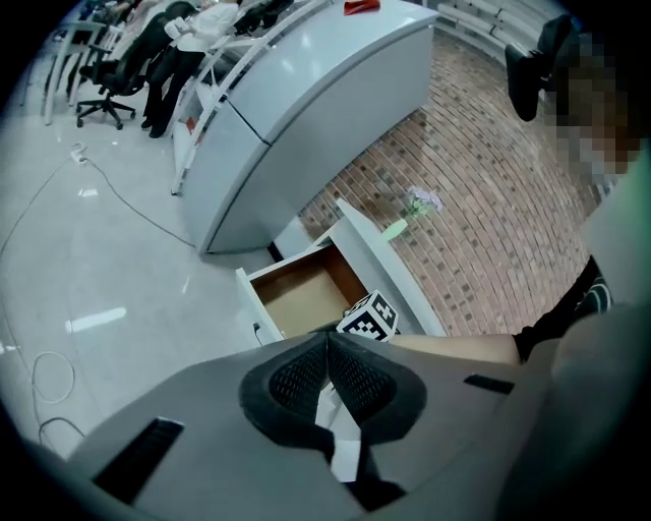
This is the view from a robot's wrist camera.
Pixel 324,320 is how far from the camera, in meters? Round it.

~0.48 m

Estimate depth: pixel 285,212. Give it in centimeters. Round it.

~96 cm

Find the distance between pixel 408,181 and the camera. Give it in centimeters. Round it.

~81 cm

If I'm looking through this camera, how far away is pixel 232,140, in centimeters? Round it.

~49 cm

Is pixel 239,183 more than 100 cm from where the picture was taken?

no

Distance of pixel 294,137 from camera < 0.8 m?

yes

